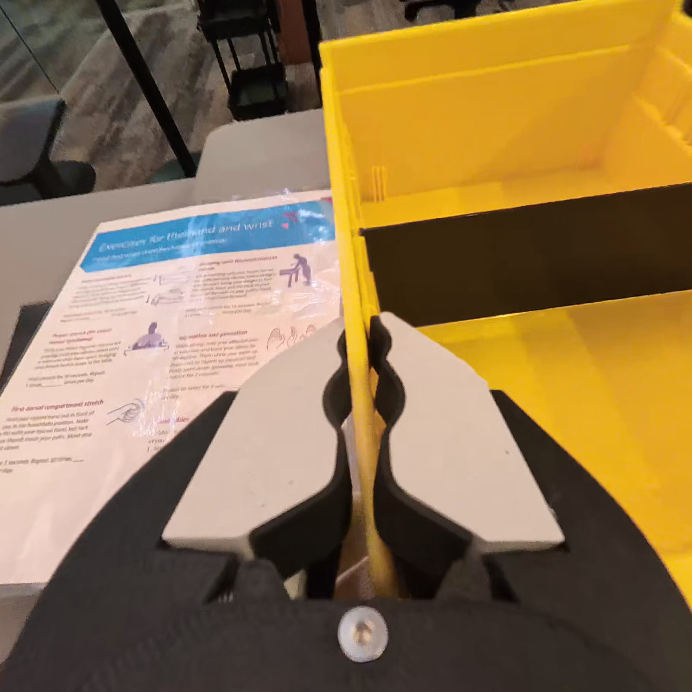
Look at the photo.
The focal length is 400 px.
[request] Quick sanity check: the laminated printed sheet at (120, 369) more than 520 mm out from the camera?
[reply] no
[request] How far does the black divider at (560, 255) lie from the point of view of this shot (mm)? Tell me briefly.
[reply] 185 mm.
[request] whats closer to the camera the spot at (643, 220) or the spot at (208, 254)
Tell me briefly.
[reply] Going with the spot at (643, 220).
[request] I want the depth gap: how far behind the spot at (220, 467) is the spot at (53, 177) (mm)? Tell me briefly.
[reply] By about 689 mm.
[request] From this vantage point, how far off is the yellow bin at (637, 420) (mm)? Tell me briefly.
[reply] Roughly 178 mm from the viewpoint.
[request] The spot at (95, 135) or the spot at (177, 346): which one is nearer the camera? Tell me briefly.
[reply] The spot at (177, 346), it seems.
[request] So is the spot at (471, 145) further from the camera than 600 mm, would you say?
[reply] no
